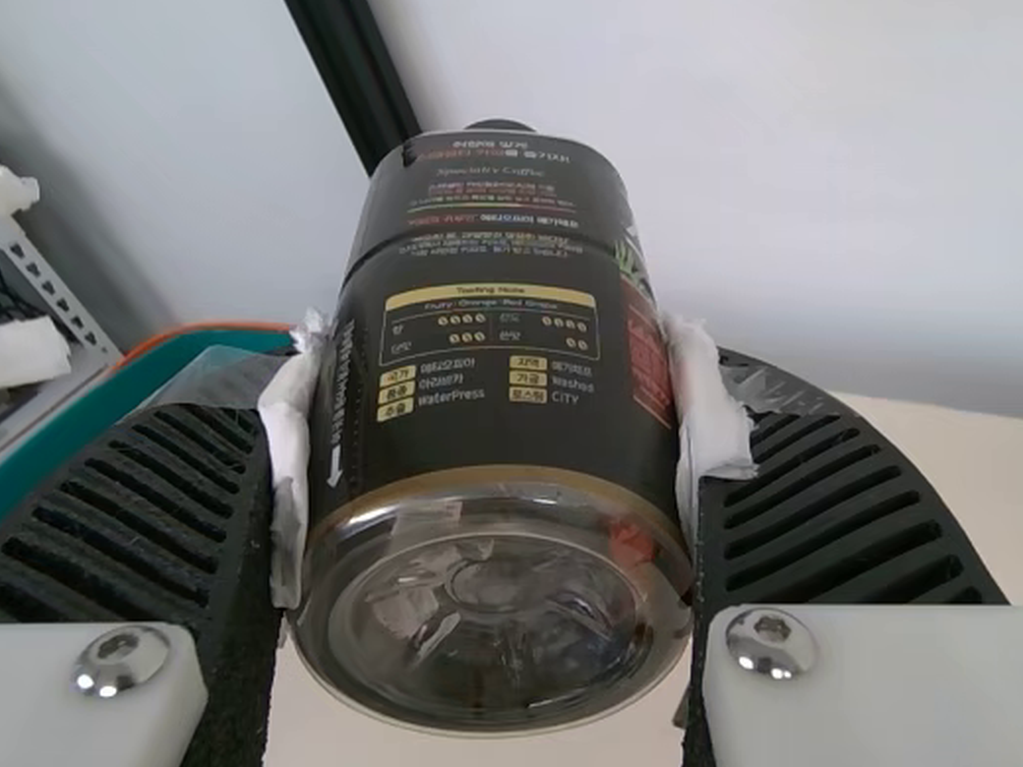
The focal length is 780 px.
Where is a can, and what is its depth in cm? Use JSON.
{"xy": [498, 571], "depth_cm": 9.6}
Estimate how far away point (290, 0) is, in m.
0.526
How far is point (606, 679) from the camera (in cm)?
10.7
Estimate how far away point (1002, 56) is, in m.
0.378
